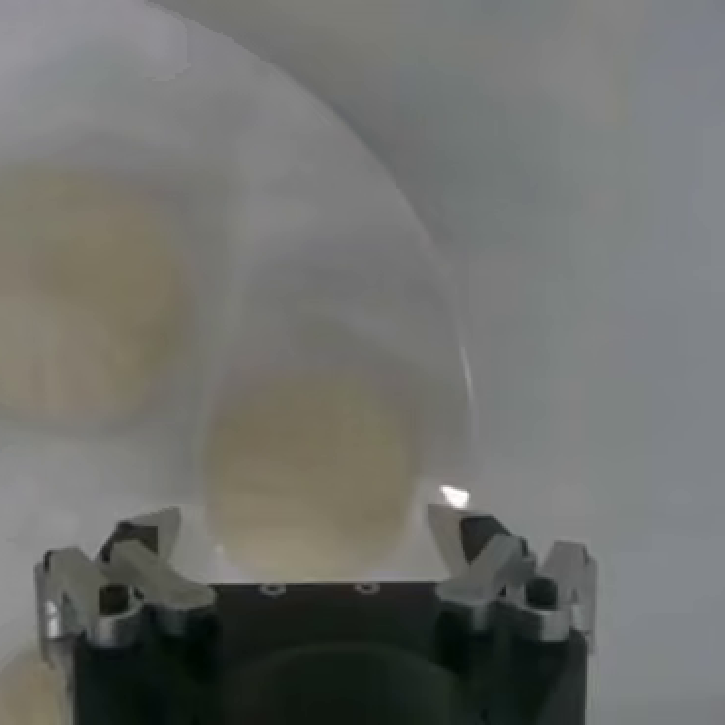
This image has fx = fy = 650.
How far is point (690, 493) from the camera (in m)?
0.321
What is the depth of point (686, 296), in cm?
31.2
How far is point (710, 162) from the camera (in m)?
0.311
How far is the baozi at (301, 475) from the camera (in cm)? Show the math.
Real size ≈ 8.3 cm
Edges: (207, 475), (414, 475)
Size in the image = 414 - 207 = 207 px
Depth = focal length × real size / size in the image = 650 × 8.3 / 207 = 26.1 cm
